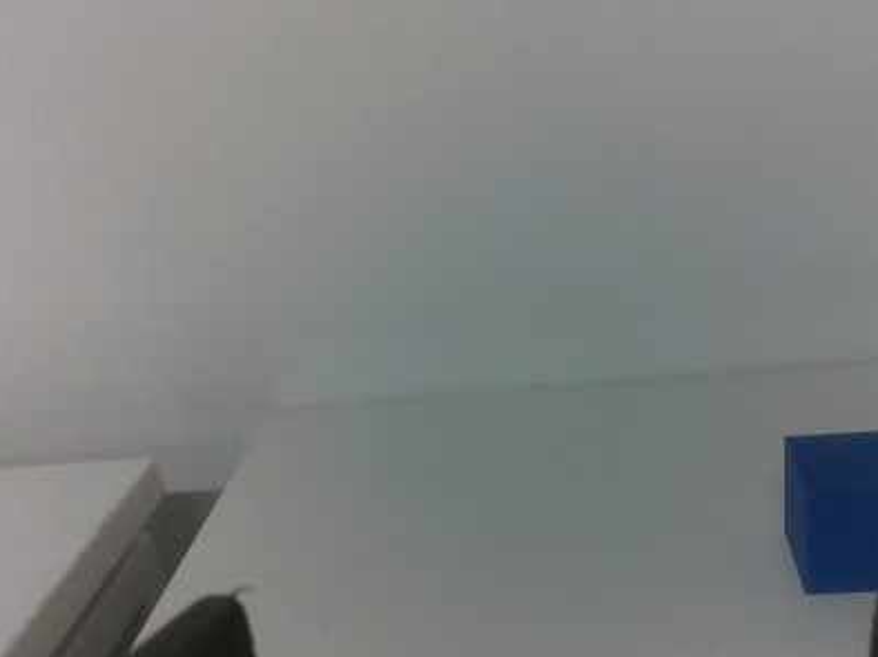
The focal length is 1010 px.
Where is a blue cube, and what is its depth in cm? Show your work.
Pixel: (859, 511)
Edge pixels: (859, 433), (859, 591)
Apparent size = 591 - 433 = 158 px
Actual size ~ 6.7 cm
Depth = focal length * actual size / apparent size = 1010 * 6.7 / 158 = 42.8 cm
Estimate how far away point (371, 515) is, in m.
0.521
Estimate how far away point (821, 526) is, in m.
0.403
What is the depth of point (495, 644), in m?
0.416
